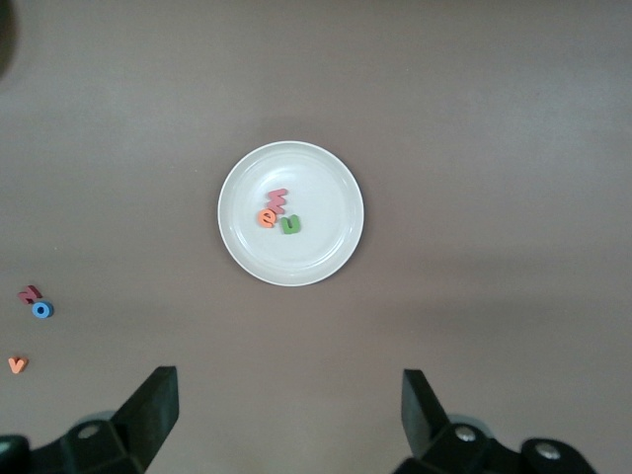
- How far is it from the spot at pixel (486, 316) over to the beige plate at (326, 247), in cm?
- 26.1 cm
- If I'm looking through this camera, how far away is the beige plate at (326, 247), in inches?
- 21.5 in
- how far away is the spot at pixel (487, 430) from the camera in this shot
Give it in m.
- 0.597 m
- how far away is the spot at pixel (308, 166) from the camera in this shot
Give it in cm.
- 52.7 cm
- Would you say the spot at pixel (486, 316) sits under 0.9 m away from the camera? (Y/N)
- Y
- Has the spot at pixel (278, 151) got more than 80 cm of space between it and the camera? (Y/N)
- N
